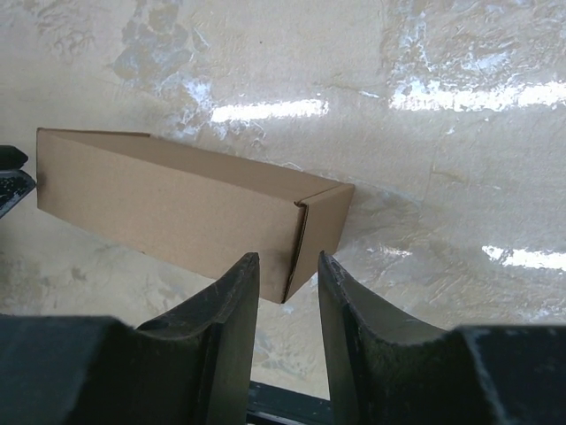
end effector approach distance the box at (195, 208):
3 centimetres
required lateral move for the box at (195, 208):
left
